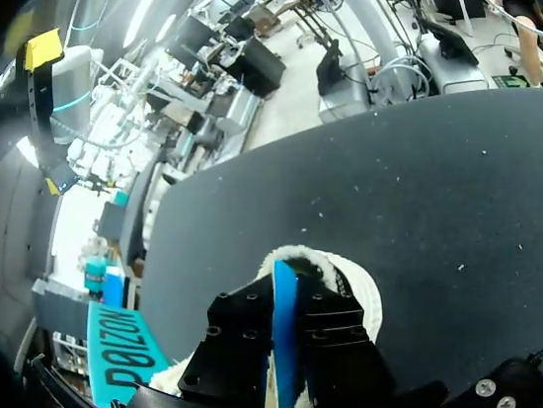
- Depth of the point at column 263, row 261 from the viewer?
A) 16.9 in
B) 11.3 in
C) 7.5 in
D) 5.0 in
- C
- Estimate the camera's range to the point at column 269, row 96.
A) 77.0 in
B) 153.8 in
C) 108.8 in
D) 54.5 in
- A
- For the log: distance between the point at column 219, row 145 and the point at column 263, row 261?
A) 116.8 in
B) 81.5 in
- B
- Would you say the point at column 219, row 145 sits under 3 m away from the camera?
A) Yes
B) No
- A
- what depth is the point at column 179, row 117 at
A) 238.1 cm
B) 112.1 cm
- A
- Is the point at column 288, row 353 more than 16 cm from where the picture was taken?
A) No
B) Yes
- A
